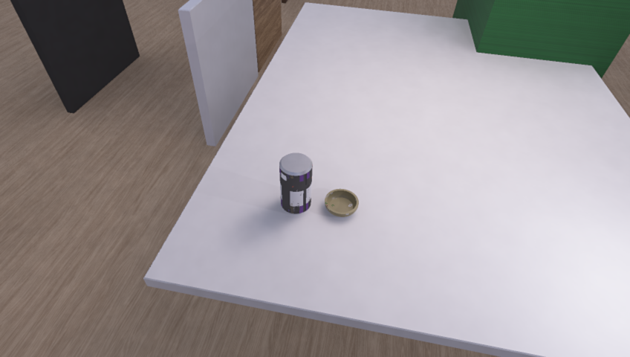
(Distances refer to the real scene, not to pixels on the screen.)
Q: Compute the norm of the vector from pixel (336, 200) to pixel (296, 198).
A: 11.1 centimetres
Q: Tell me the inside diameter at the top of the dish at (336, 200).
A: 6.4 centimetres
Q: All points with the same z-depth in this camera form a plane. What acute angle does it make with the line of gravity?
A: 44 degrees
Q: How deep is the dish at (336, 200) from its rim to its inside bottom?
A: 1.7 centimetres
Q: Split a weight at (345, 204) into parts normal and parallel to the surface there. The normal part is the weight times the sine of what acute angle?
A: 90 degrees
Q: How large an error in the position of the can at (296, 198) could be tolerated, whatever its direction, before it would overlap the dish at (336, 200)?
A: 2.9 centimetres
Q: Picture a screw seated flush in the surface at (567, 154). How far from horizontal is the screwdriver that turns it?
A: 90 degrees
